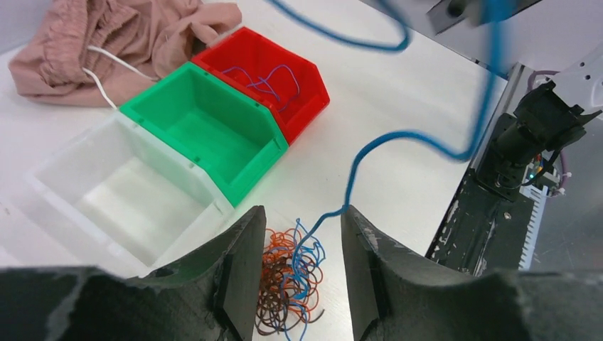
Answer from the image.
Find the distance between the surface at (x=537, y=96) and the camera. In centimeters, please. Format: JSON
=> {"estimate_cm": 43.5}
The surface at (x=491, y=142) and the surface at (x=416, y=26): how much farther off is the second one? In centimeters, please. Format: JSON
=> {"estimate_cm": 21.9}
Guess how far the surface at (x=582, y=301) is from the lens. In centimeters, please. Format: JSON
=> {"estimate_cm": 3.1}
How do the surface at (x=317, y=147) and the surface at (x=504, y=106) compare, which is closer to the camera? Format: JSON
=> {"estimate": "surface at (x=317, y=147)"}
From where this photo was taken, how far away is the surface at (x=510, y=55)? In centimeters, please. Format: JSON
=> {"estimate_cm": 71.2}
